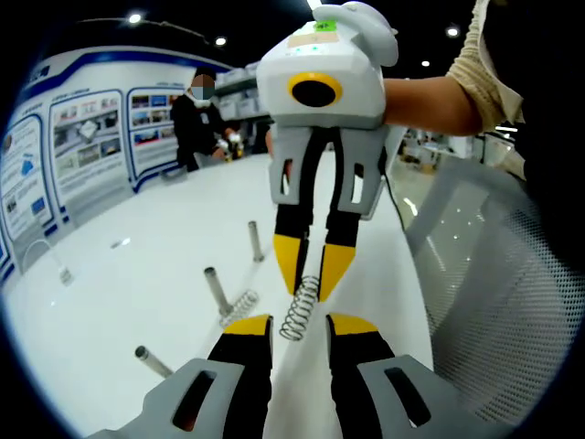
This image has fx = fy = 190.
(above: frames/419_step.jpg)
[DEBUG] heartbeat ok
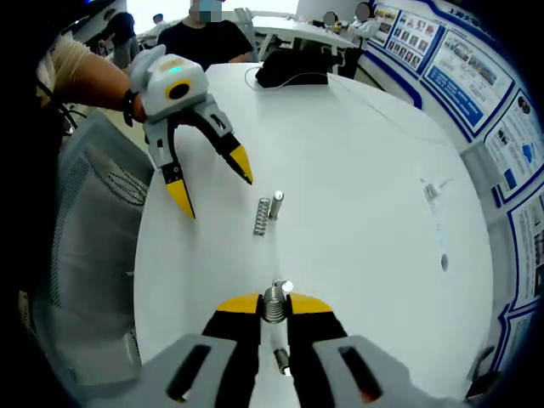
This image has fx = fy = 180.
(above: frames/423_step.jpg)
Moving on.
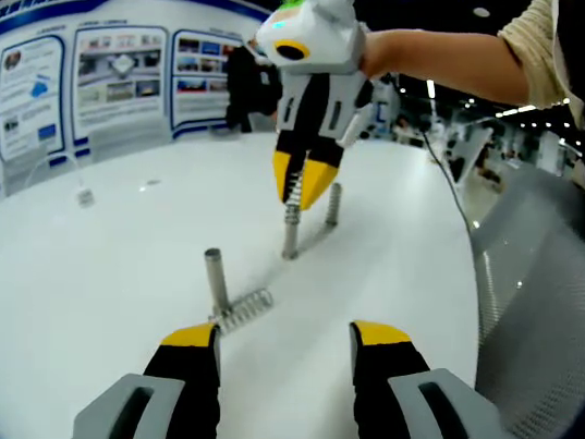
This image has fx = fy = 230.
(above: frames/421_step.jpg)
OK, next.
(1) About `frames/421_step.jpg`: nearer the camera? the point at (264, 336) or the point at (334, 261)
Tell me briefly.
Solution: The point at (264, 336), it seems.
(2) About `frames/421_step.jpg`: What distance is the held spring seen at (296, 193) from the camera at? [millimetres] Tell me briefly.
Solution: It's about 213 millimeters away.
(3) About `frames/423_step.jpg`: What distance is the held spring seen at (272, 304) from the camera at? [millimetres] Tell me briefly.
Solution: Somewhere near 104 millimeters.
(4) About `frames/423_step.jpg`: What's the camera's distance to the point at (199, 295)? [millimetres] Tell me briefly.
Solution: It's about 196 millimeters away.
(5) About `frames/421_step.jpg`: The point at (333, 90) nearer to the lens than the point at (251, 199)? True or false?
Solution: true
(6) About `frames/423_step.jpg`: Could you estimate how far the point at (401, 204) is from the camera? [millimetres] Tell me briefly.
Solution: Roughly 297 millimeters.
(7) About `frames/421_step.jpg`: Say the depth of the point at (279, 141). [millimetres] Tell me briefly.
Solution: I'd estimate 211 millimeters.
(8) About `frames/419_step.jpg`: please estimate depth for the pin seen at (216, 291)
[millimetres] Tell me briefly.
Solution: It's about 167 millimeters away.
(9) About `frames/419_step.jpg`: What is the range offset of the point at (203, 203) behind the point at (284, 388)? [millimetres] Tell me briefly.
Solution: About 411 millimeters further away.
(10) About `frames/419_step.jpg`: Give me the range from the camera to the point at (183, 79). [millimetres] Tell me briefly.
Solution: Around 1767 millimeters.
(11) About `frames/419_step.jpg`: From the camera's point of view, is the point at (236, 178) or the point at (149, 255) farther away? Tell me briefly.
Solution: The point at (236, 178), by depth.
